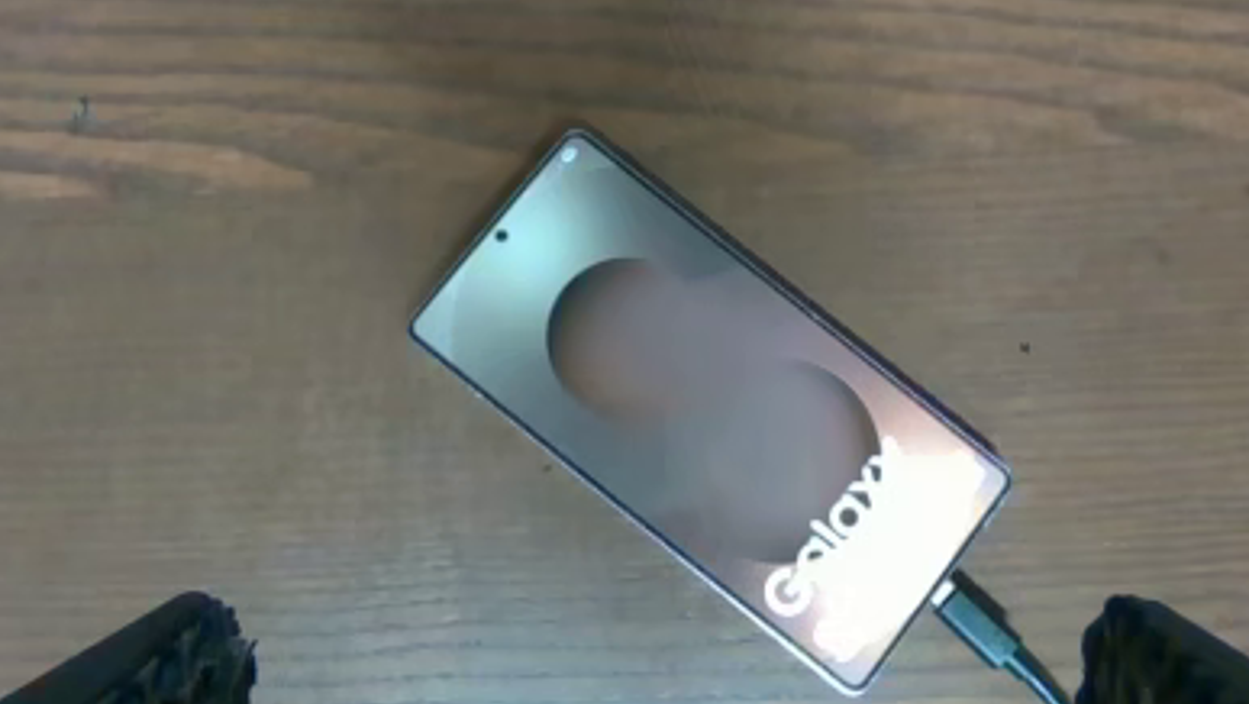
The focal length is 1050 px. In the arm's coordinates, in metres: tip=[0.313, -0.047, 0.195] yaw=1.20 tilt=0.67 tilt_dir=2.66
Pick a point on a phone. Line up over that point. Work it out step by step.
Phone: pixel (618, 324)
Spot straight below the gripper: (604, 559)
Error right in the picture ≈ 0.002 m
Error up in the picture ≈ 0.064 m
Picture right, in the arm's axes = (cos(yaw), sin(yaw)) = (cos(1.20), sin(1.20)) = (0.362, 0.932)
Picture up, in the arm's axes = (-sin(yaw), cos(yaw)) = (-0.932, 0.362)
Move = error right × picture right + error up × picture up = 0.002 × (0.362, 0.932) + 0.064 × (-0.932, 0.362) = (-0.059, 0.025) m
Target = tip + move = (0.313, -0.047) + (-0.059, 0.025) = (0.254, -0.022) m
Length of the move = √((-0.059)² + 0.025²) = 0.064 m
Lined up before the move (within 0.02 m)? 0.064 ≥ 0.02, so no
